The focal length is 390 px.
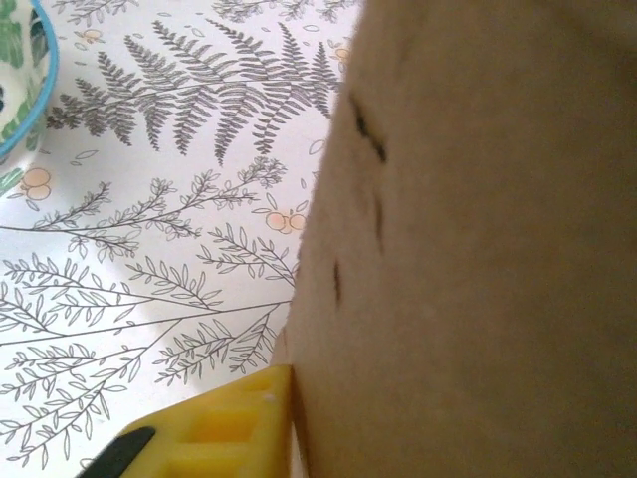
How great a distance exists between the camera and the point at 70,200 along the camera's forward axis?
6.54 inches

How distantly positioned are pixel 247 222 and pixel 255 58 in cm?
10.6

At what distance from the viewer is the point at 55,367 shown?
0.140 metres

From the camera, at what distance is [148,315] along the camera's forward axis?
0.506 feet

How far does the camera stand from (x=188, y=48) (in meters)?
0.216

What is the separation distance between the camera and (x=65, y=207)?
164 millimetres

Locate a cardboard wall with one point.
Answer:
(478, 250)

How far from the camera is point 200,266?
16.7 cm

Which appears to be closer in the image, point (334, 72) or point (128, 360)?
point (128, 360)

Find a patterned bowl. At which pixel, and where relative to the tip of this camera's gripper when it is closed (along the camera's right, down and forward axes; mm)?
(20,90), offset (-127, -96, 65)

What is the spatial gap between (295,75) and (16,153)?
0.473 ft

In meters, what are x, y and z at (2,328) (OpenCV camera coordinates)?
(-0.118, 0.033, 0.142)

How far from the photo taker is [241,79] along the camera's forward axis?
215mm

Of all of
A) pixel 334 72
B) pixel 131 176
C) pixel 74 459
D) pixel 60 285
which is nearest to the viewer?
pixel 74 459

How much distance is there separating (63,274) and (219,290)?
0.061 meters

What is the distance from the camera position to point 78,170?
17.2 centimetres

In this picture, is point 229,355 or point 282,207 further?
point 282,207

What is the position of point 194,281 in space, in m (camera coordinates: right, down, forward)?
(-0.054, 0.018, 0.164)

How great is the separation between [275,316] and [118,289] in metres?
0.064
